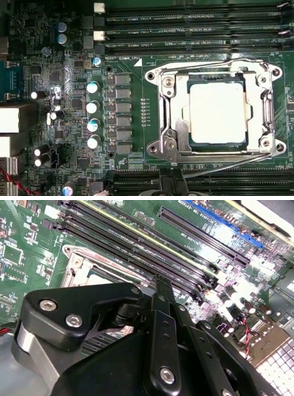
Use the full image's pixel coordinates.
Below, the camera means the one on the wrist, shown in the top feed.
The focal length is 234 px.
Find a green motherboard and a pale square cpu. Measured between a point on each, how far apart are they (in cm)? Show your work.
Green motherboard: at (135, 98), depth ≈ 17.9 cm
Pale square cpu: at (217, 111), depth ≈ 16.8 cm
Gap in the image plane ≈ 6.0 cm
Depth gap = 17.9 - 16.8 = 1.1 cm
Distance = √(gap in the image plane² + depth gap²) = √(6.0² + 1.1²) = 6.1 cm
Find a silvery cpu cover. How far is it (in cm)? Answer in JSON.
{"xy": [176, 129], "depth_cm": 17.1}
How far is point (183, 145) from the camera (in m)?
0.170
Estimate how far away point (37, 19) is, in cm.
18.5
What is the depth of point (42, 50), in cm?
18.2
